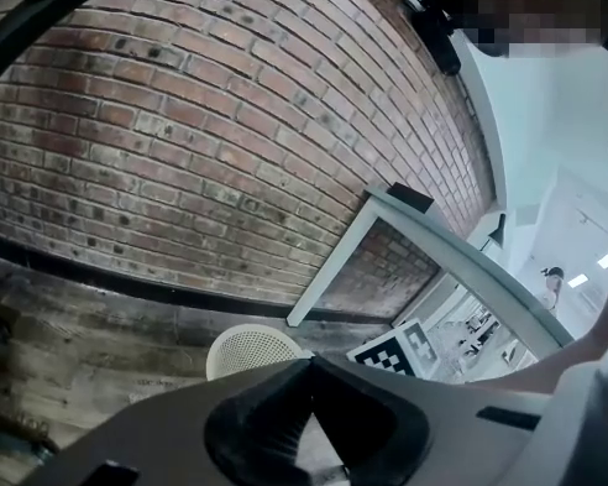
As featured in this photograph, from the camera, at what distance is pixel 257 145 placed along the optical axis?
50.7cm

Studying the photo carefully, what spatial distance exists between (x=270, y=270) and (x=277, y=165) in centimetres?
40.3

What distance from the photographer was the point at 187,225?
542 mm

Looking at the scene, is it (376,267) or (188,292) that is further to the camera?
(376,267)

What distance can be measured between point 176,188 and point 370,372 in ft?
2.008

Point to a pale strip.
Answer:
[323,455]

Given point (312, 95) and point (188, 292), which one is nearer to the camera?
point (312, 95)

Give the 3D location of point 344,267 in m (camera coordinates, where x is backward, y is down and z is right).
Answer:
(-0.889, 0.119, 0.196)

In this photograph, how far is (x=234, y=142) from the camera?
0.481 m

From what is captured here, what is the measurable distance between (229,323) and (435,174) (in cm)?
118.9

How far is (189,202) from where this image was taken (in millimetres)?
512

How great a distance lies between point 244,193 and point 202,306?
492 millimetres

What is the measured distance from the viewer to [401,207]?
1.786 ft

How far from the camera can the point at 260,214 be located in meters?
0.615

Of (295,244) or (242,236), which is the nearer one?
(242,236)

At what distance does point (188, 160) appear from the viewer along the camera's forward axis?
18.00 inches

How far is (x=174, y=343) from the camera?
52.7cm

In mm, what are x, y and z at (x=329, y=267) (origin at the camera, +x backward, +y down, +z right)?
(-786, 105, 109)
